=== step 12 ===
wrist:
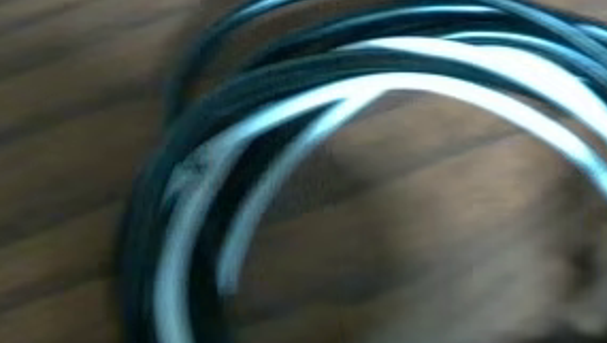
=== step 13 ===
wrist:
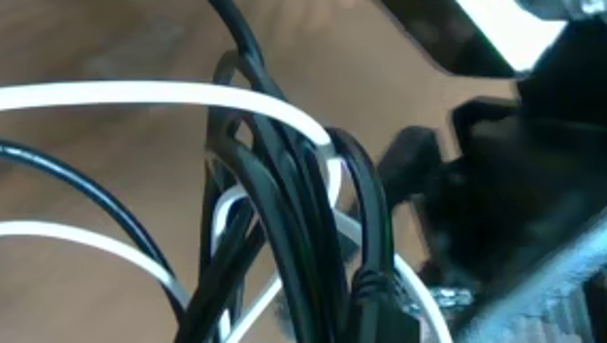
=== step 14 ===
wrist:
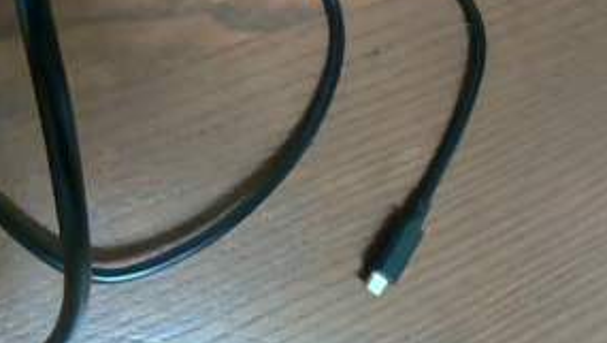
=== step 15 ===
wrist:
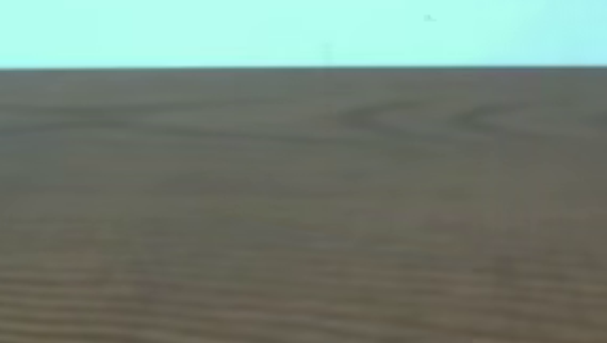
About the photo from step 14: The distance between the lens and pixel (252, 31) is 21.7 cm.
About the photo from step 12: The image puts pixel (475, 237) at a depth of 14.2 cm.
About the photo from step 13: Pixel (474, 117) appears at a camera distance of 23.4 cm.
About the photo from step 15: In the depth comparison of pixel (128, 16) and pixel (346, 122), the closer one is pixel (346, 122).
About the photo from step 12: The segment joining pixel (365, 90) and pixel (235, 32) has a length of 2.9 cm.
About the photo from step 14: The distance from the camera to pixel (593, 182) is 26.6 cm.
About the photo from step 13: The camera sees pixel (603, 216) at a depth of 15.8 cm.
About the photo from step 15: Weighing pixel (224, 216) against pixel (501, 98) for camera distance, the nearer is pixel (224, 216).
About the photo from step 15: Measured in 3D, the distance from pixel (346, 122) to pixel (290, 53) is 11.7 cm.
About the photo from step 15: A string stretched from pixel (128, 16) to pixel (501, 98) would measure 32.5 cm.
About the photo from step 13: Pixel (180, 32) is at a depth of 41.7 cm.
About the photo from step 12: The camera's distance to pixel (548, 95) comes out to 13.4 cm.
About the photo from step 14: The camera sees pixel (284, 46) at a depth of 22.1 cm.
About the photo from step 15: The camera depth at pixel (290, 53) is 61.3 cm.
